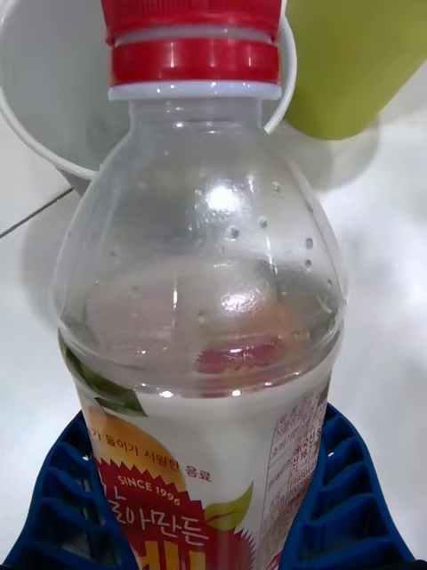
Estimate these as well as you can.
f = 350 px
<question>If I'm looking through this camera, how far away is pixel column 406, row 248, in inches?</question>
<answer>Around 18.1 in.</answer>
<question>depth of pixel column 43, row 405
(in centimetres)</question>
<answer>38.7 cm, roughly.</answer>
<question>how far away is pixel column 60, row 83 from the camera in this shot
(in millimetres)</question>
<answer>Looks like 289 mm.</answer>
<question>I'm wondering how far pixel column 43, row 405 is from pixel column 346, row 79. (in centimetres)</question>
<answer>49.4 cm</answer>
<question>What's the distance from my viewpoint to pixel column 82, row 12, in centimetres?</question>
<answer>About 27.0 cm from the camera.</answer>
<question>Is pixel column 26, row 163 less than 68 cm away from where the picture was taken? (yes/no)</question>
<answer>Yes.</answer>
